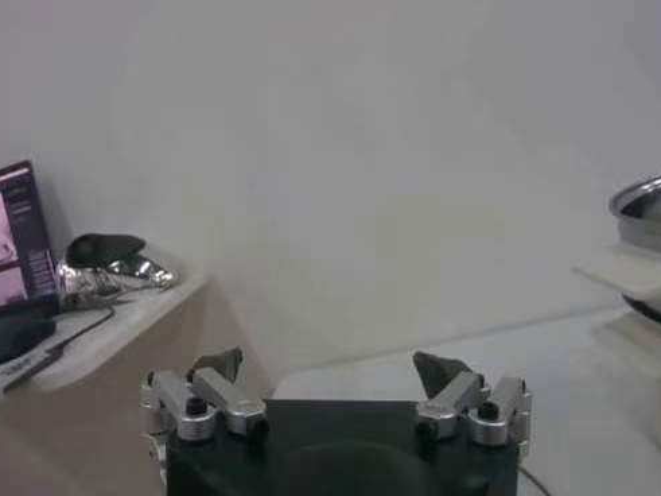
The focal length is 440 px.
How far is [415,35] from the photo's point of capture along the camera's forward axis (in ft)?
2.084

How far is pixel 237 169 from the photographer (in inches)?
27.49

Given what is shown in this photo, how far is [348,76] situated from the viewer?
65.5 cm

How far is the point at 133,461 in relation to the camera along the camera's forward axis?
837 mm

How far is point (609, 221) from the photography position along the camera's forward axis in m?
0.659

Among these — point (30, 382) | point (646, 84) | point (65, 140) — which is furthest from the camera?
point (65, 140)

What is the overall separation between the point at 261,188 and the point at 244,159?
0.170 ft

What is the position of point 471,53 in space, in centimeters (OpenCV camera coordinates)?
(19.9, -27.5, 63.2)

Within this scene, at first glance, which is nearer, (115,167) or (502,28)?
(502,28)

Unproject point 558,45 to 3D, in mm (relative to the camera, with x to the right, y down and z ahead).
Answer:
(313, -279, 619)

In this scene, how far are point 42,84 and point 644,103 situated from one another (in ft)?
2.976

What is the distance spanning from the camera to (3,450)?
0.876 metres

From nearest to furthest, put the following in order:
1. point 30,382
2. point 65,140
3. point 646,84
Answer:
point 30,382, point 646,84, point 65,140

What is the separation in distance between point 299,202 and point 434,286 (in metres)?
0.249

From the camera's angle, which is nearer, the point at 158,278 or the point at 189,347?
the point at 158,278

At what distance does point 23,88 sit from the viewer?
704mm

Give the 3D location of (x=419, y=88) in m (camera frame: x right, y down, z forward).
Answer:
(0.129, -0.232, 0.649)

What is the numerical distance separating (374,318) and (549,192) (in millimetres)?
324

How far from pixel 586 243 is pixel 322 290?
403 millimetres

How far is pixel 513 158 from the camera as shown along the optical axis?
0.655 metres

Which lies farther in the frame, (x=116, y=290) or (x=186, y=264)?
(x=186, y=264)

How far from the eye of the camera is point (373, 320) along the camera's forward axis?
725 mm

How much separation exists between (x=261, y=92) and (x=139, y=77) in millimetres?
199
